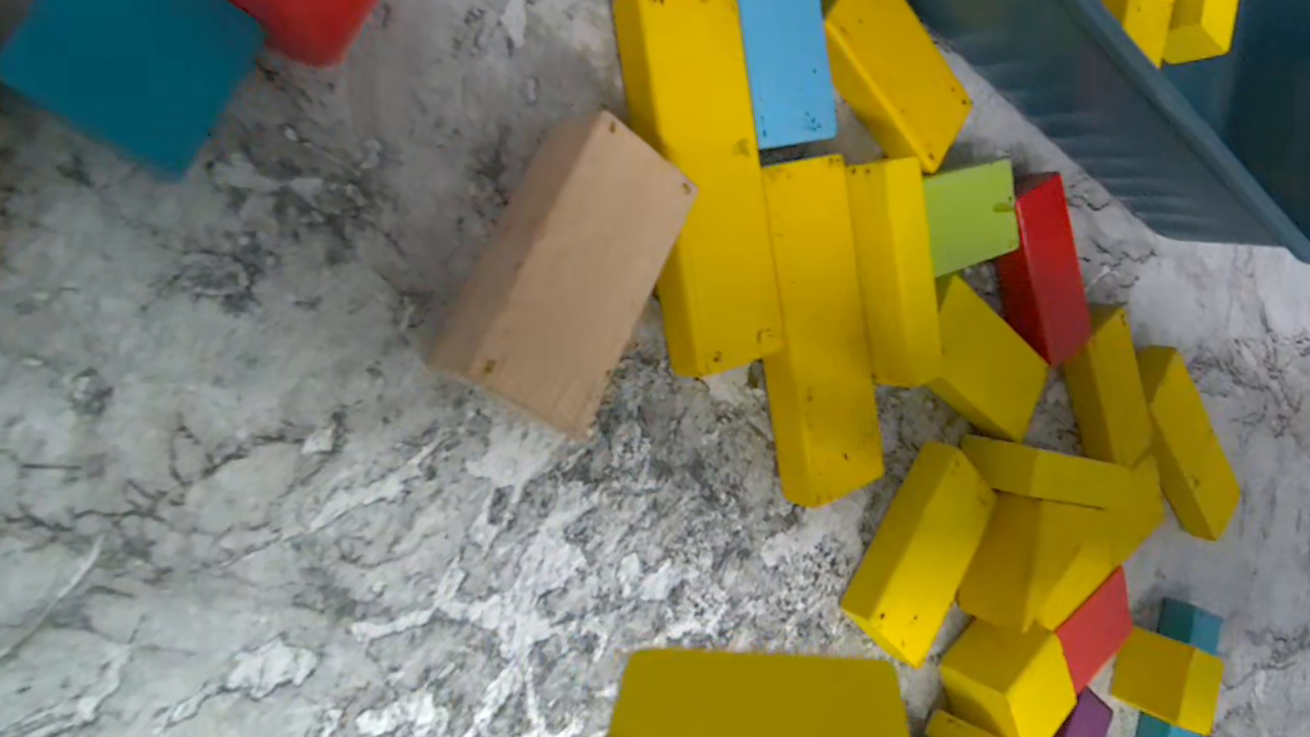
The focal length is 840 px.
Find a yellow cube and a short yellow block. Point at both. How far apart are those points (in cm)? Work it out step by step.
Yellow cube: at (1006, 673), depth ≈ 27.0 cm
Short yellow block: at (899, 599), depth ≈ 25.3 cm
Difference across the image ≈ 4.7 cm
Depth difference = 27.0 - 25.3 = 1.7 cm
Straight-line distance = √(difference across the image² + depth difference²) = √(4.7² + 1.7²) = 5.0 cm
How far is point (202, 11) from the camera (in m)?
0.144
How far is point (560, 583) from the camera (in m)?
0.202
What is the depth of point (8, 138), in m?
0.140
